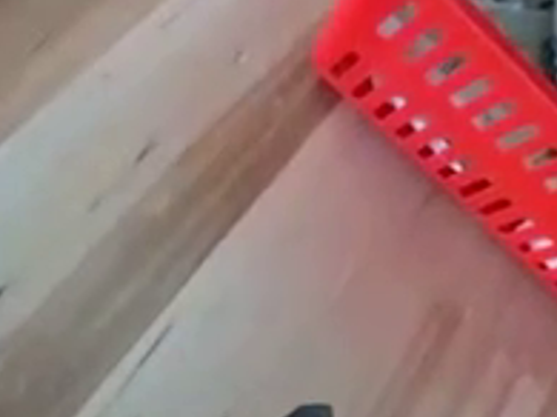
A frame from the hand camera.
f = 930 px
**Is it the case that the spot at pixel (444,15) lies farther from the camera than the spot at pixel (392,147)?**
No

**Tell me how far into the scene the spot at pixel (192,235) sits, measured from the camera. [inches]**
7.8 in

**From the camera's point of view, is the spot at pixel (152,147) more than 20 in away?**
No

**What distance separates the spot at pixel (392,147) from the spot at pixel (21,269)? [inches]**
3.7 in

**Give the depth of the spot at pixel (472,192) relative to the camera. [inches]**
8.7 in

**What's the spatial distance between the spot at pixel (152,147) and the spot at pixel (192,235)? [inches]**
0.8 in

